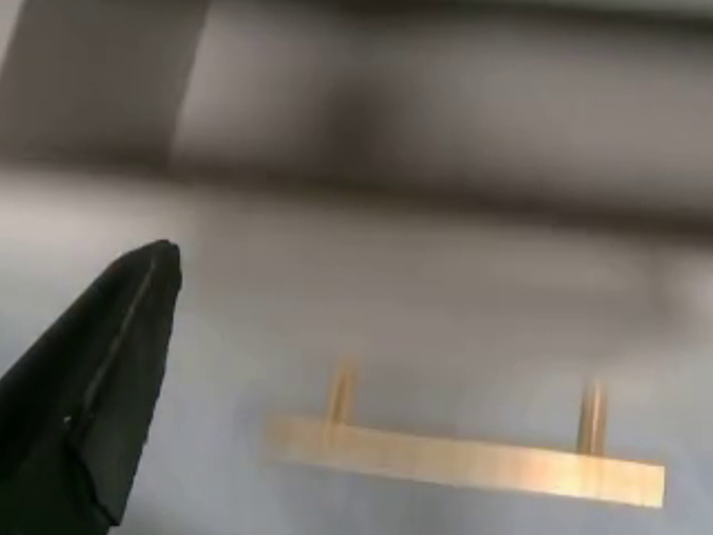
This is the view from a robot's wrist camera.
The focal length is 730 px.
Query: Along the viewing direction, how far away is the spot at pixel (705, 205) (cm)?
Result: 35.4 cm
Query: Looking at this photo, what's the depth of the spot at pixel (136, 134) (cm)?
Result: 35.4 cm
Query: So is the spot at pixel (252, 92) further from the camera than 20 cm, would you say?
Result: yes
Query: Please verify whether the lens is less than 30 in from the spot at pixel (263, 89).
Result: yes
